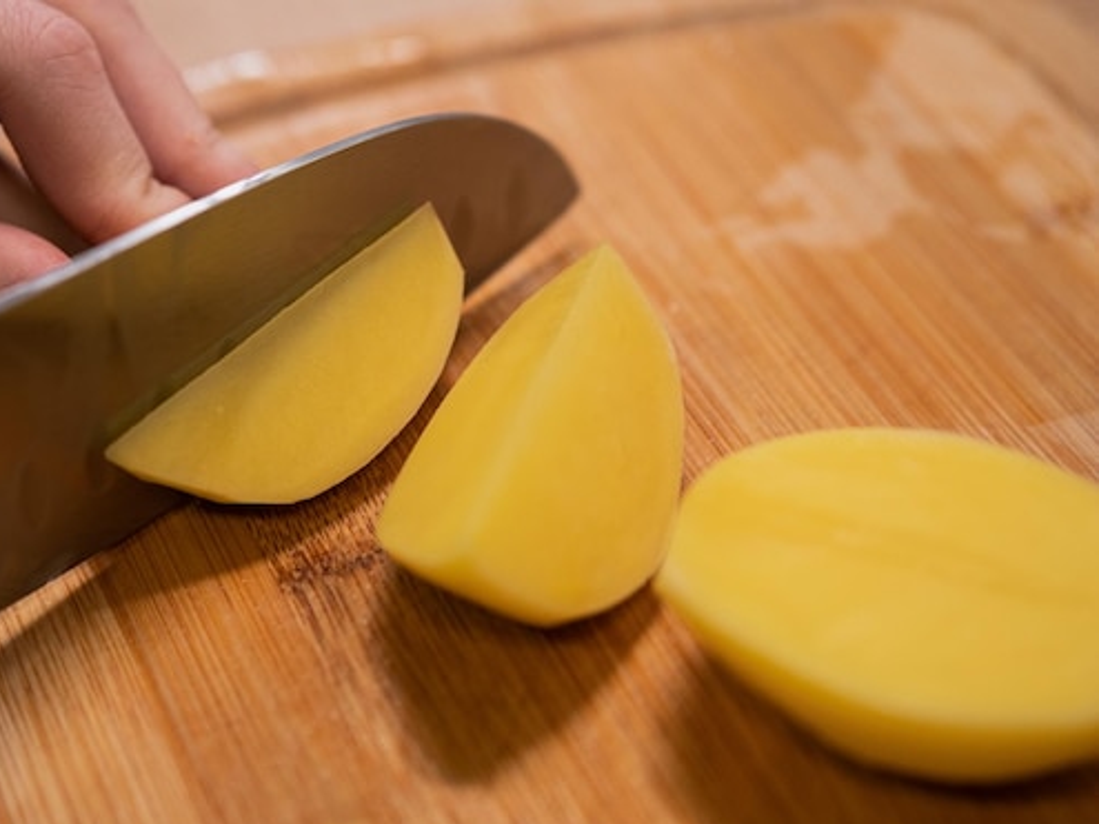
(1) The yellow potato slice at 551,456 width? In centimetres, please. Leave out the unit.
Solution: 4.0
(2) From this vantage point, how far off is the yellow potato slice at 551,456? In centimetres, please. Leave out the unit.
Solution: 29.7
